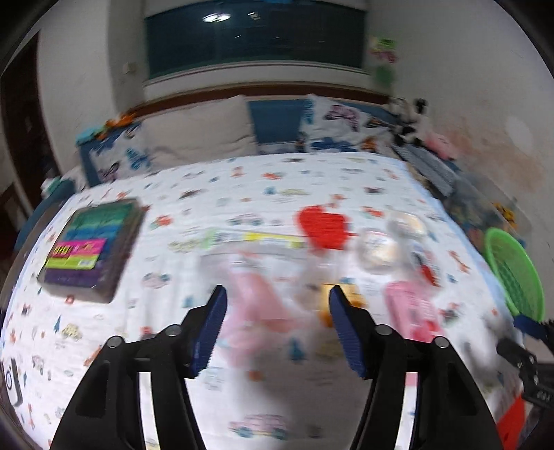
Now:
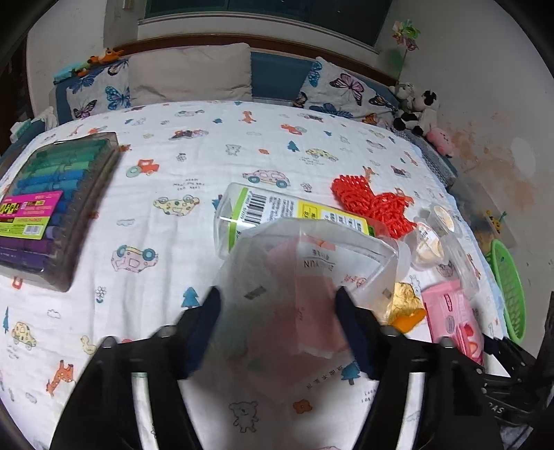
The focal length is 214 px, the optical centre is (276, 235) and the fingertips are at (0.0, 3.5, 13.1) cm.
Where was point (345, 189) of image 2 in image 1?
[302, 219]
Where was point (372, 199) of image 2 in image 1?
[321, 222]
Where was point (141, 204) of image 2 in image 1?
[160, 247]
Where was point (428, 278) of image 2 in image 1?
[390, 279]
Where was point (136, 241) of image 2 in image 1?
[157, 270]
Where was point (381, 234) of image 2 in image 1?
[323, 249]
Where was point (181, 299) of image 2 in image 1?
[186, 303]
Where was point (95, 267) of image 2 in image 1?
[130, 287]
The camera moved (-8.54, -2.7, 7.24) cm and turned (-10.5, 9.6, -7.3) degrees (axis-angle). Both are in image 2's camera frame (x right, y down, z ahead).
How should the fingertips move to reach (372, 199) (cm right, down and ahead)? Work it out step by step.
In image 1: (321, 222)
Lens distortion: too large to triangulate
Depth ~ 19.4 cm
Right of the camera ~ 9.5 cm
Down from the camera ~ -3.5 cm
From the fingertips = (right, down, depth) - fingertips = (9.5, -3.5, 19.4) - (0.0, 3.5, 13.1) = (9.5, -7.0, 6.3) cm
Would closing now pinch that exact spot? no
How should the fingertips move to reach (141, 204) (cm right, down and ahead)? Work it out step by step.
In image 1: (160, 247)
Lens distortion: significant, but it mostly cancels in the depth
With the camera's turn undone = (160, 247) rotated by (10.5, -9.6, 7.3) degrees = (108, 187)
Disparity in x = 108 - 141 = -33 px
Pixels from centre = 108 - 276 = -168 px
Depth = (focal length * move right - pixels from centre * move ahead) / disparity = (214 * (-8.54) - (-168) * 7.24) / (-33) = (-1827.56 - (-1216.32)) / (-33) = -611.24 / (-33) = 18.5 cm
Right of the camera ~ -13.7 cm
Down from the camera ~ -3.2 cm
From the fingertips = (right, down, depth) - fingertips = (-13.7, -3.2, 18.5) - (0.0, 3.5, 13.1) = (-13.7, -6.7, 5.4) cm
Would closing now pinch that exact spot? no
